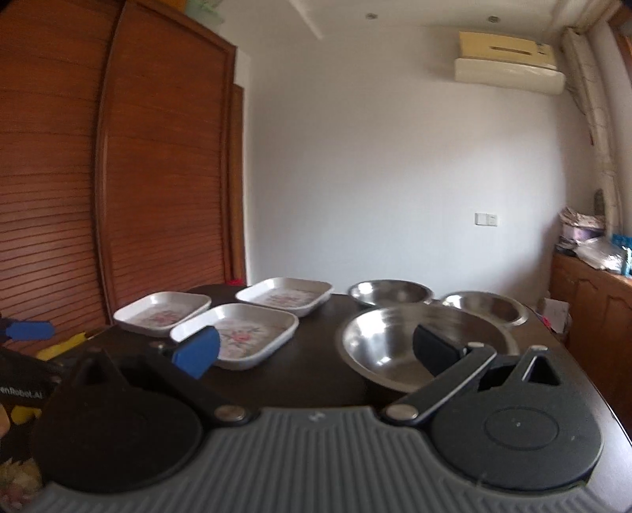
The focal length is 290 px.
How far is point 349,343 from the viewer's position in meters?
0.25

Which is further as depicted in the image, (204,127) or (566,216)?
(566,216)

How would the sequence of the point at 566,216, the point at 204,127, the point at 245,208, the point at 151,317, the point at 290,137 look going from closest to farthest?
the point at 151,317
the point at 204,127
the point at 566,216
the point at 290,137
the point at 245,208

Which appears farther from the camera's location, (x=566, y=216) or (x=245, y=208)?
(x=245, y=208)

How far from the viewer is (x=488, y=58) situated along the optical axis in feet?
4.53

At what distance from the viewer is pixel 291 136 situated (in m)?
2.14

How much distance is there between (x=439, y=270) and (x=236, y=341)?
1.85 meters

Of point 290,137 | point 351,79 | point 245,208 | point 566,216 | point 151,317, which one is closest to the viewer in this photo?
point 151,317

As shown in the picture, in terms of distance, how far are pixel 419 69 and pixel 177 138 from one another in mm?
1742

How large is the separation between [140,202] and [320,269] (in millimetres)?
1551

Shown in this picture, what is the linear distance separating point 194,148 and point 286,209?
120.6 cm

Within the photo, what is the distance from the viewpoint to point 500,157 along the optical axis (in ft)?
5.39

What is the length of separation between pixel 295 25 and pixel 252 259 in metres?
1.99

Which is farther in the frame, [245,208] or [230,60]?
[245,208]

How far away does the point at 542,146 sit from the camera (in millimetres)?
1500

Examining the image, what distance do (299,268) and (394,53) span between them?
1.86 m

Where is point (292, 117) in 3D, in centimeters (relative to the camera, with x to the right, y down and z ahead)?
(-22.1, -113.1, 211.1)

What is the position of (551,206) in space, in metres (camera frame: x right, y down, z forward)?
(1.630, -0.380, 1.553)

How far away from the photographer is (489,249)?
1.78 meters

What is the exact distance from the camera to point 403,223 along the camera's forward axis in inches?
77.74

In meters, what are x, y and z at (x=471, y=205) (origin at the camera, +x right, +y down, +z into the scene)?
(1.034, -0.377, 1.786)

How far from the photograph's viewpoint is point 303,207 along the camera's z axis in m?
2.21

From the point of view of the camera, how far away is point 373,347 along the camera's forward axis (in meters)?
0.28
